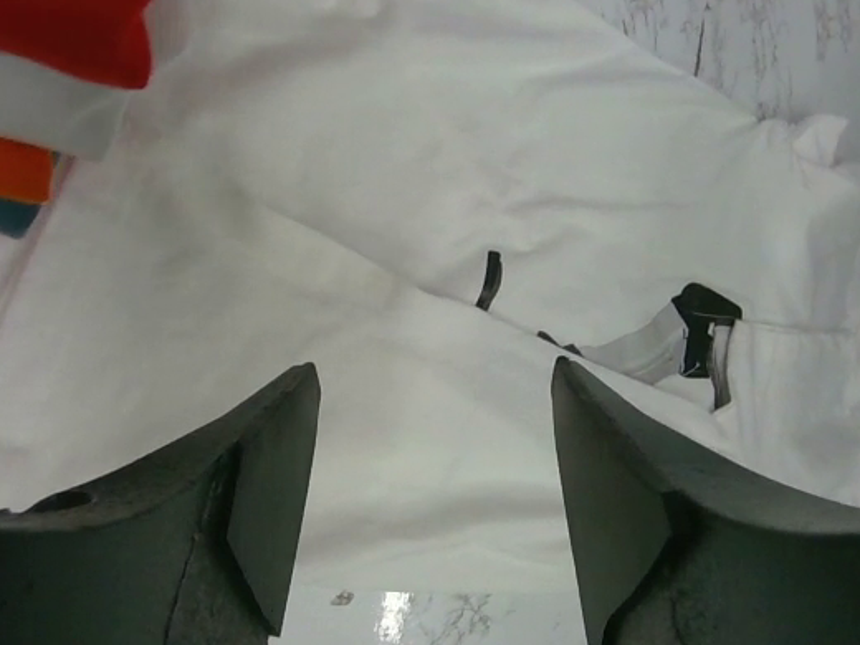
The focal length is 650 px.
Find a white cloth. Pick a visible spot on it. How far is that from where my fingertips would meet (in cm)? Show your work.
Where the fingertips would meet: at (432, 378), depth ≈ 14.9 cm
White cloth: at (384, 111), depth ≈ 29.3 cm
Forward = object depth − fingertip depth = 29.3 − 14.9 = 14.4 cm
Right of the fingertips ≈ -2.3 cm
Down from the fingertips ≈ -10.2 cm
Total distance = √(forward² + right² + down²) = √(14.4² + (-2.3)² + (-10.2)²) = 17.8 cm
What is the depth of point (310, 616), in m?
0.278
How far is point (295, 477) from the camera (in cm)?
12.5
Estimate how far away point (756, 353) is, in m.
0.467
